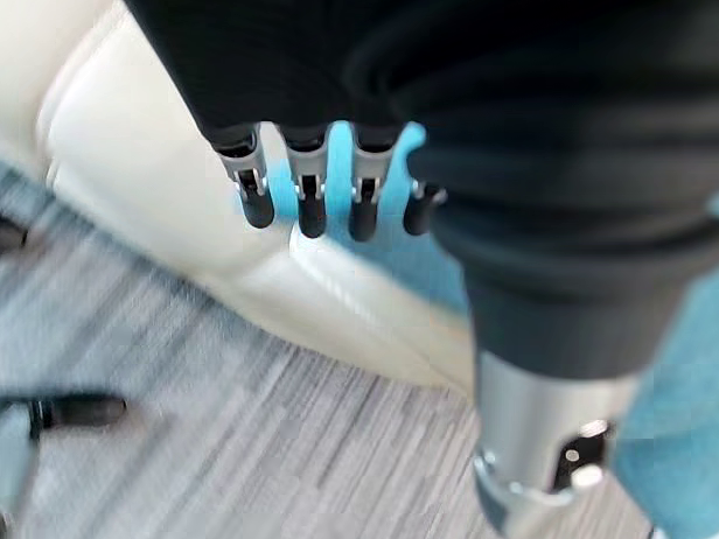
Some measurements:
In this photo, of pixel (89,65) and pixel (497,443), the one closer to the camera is pixel (497,443).
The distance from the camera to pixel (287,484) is 76 cm.
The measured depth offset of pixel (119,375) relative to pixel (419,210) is 45 cm.
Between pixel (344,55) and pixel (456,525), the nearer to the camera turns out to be pixel (344,55).
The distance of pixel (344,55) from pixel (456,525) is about 139 cm.
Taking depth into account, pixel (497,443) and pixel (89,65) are 30 cm apart.
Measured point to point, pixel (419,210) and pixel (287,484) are 81 cm apart.
